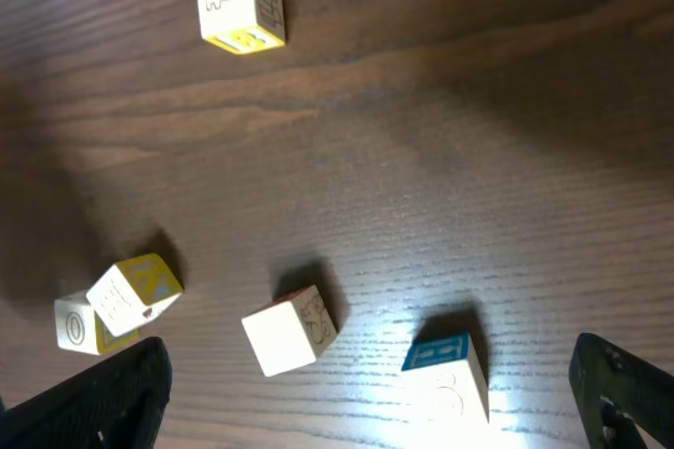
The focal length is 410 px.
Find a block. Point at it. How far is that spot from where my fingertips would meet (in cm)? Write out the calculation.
Where the fingertips would meet: pixel (361, 371), depth ≈ 9.5 cm
Block: pixel (288, 328), depth ≈ 18.7 cm
Ahead = object depth − fingertip depth = 18.7 − 9.5 = 9.2 cm
Right of the fingertips ≈ -3.3 cm
Down from the fingertips ≈ 1.4 cm
Total distance = √(ahead² + right² + down²) = √(9.2² + (-3.3)² + 1.4²) = 9.9 cm
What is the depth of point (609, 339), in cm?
17.5
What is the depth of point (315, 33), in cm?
19.8
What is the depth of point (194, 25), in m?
0.218
